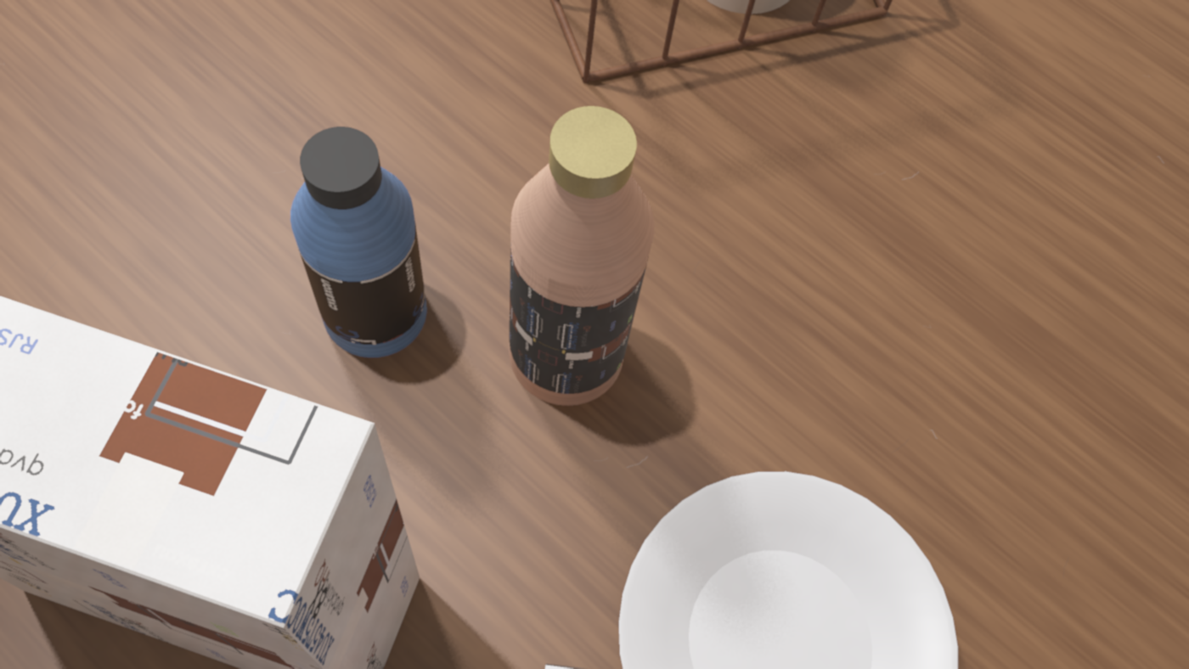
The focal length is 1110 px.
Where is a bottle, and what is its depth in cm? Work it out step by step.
Location: (358, 244)
Edges: (303, 260), (415, 222)
Span in pixels = sqrt((415 - 303)**2 + (260 - 222)**2) = 118 px
Physical span ~ 4.8 cm
Depth = focal length * physical span / span in pixels = 1110 * 4.8 / 118 = 45.2 cm
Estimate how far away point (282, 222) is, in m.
0.565
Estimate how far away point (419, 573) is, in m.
0.495
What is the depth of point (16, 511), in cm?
29.9
